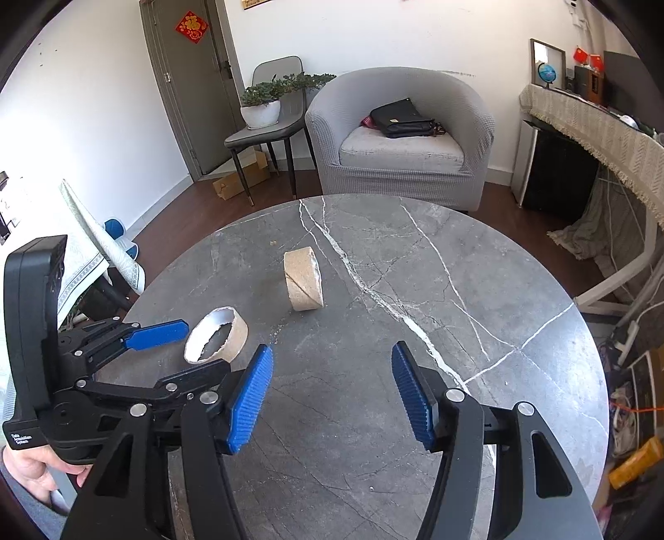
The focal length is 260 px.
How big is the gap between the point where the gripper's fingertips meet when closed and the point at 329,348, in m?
0.051

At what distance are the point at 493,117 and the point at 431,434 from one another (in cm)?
97.7

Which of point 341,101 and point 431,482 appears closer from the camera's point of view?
point 431,482

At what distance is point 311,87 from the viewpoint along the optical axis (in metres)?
1.043

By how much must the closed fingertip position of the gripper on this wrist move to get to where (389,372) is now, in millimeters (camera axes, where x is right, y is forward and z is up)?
(38, 30, -25)

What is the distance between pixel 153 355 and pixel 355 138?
3.403 ft

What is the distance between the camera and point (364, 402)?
148mm

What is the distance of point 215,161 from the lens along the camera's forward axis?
7.098 feet

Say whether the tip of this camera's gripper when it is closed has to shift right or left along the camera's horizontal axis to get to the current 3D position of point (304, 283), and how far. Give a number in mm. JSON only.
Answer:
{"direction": "left", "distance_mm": 20}

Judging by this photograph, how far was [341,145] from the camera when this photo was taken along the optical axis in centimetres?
89.7

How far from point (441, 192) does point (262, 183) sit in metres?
1.232

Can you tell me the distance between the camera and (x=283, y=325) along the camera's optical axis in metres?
0.198

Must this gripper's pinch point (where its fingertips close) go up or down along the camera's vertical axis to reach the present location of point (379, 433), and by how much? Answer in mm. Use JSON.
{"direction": "down", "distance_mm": 56}

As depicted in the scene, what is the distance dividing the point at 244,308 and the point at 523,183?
1.458m

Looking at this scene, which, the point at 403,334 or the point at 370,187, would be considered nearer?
the point at 403,334

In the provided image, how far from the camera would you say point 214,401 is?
7.2 centimetres

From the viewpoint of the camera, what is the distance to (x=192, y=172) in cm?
198.4

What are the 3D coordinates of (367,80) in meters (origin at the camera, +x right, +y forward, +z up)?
(0.184, 0.983, 1.003)

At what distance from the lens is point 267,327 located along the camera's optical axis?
0.199m

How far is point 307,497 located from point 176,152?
97.68 inches

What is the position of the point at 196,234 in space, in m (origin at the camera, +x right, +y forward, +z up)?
(-0.804, 1.348, 0.270)

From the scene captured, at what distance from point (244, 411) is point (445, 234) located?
24.1 centimetres

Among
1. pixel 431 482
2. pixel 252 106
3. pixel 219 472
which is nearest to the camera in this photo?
pixel 219 472

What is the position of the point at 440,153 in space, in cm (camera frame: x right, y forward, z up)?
(39.8, 79.0, 46.1)

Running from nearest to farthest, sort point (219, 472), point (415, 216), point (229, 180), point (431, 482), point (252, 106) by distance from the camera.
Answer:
point (219, 472)
point (431, 482)
point (415, 216)
point (252, 106)
point (229, 180)

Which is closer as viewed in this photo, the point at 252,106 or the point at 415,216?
the point at 415,216

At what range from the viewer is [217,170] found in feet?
6.897
